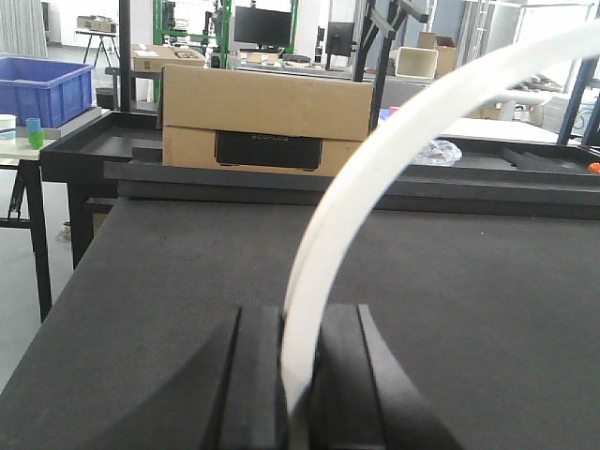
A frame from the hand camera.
Prompt: For the log: distance between the white PVC pipe at 376,159 and the cardboard box at 267,117? (in cm) Round it. Reply in plain English.
Response: About 93 cm, straight-line.

Prompt: For the log: distance between the blue bin at 43,89 and point 172,188? (in cm) Round it. Reply in plain English.
Response: About 71 cm, straight-line.

Prompt: For the log: distance between point 43,427 and point 277,367? (in cm) Round it. Reply in plain English.
Response: About 49 cm, straight-line.

Prompt: For the log: distance between point 214,127 and point 412,232? (in cm) Round it. Reply in plain English.
Response: About 48 cm, straight-line.

Prompt: For the log: distance between point 196,169 and point 199,435? (in cm) Round it. Reply in plain English.
Response: About 94 cm, straight-line.

Prompt: Depth ordering question: the blue bin at 43,89 in front of the white PVC pipe at 376,159 relative to the camera? Return a boolean.
Response: False

Prompt: The cardboard box at 267,117 vs point 43,427: how much deeper into the scene is the first? (in cm) Round it. Reply in plain English.
Response: Close to 54 cm.

Prompt: Is point 277,367 nearer to the point the photo was taken from than point 214,127? Return a boolean.
Response: True

